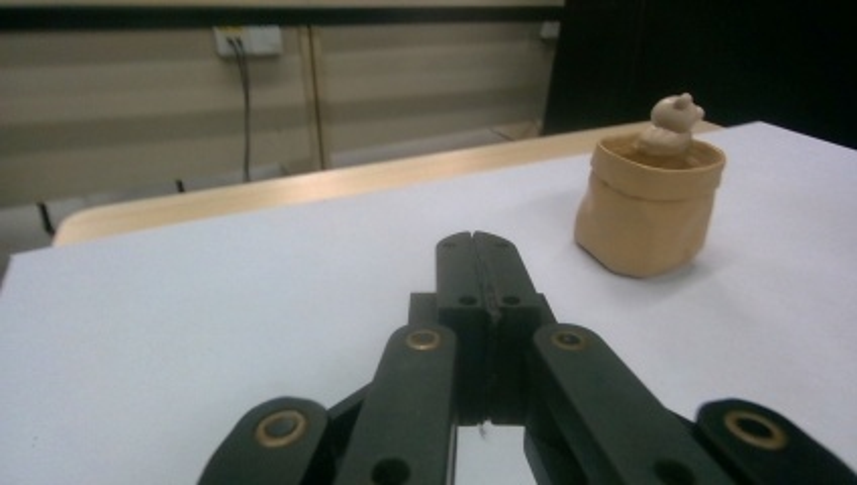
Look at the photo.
Operator: With the gripper opened to 7 inches, will the tan soft-walled cup at <643, 213> fit between the fingers?
Robot: Yes
Operator: From this vantage point, how far off is the tan soft-walled cup at <643, 213> in inches? No need to be exact. Reply in plain English.
Robot: The distance from the camera to the tan soft-walled cup at <643, 213> is 10 inches.
